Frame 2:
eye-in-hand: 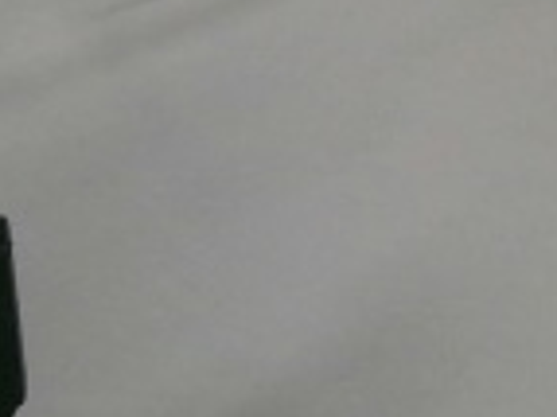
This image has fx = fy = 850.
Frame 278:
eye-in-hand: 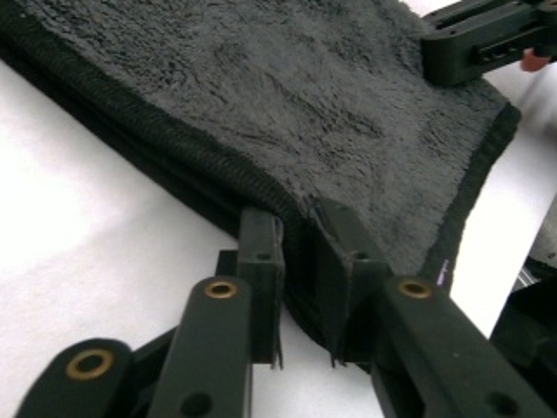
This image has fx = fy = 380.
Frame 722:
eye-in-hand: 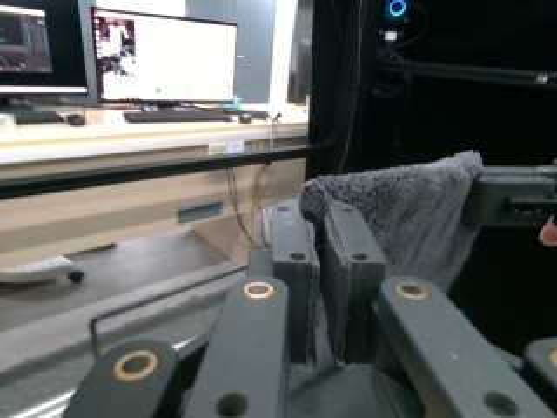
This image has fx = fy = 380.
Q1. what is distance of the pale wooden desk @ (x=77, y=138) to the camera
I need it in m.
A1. 1.194

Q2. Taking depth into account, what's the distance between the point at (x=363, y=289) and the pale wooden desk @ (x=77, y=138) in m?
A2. 1.318

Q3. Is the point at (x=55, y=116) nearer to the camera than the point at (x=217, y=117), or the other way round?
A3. point at (x=55, y=116)

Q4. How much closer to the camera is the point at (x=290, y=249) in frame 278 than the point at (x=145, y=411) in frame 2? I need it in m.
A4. 0.049

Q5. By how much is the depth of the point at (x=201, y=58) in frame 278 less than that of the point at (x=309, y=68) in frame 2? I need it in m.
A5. 0.079

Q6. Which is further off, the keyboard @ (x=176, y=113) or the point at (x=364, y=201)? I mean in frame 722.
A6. keyboard @ (x=176, y=113)

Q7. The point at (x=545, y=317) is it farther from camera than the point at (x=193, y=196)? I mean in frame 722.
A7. nope

